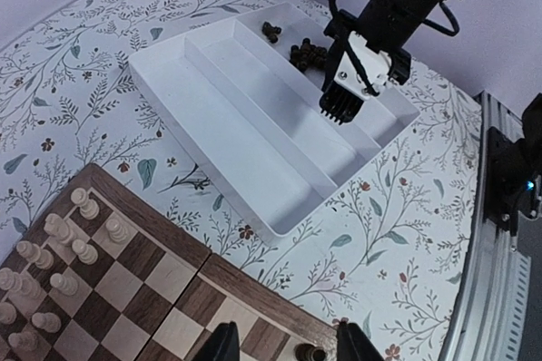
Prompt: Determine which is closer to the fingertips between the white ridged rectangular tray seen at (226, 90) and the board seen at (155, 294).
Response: The board

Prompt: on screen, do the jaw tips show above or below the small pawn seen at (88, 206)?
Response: Below

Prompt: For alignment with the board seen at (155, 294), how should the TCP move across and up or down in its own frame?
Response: Left 10.1 centimetres / down 8.2 centimetres

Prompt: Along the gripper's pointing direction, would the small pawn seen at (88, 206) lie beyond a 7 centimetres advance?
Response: Yep

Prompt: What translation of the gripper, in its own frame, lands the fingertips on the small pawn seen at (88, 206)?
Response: Left 16.1 centimetres / down 2.5 centimetres / forward 12.2 centimetres

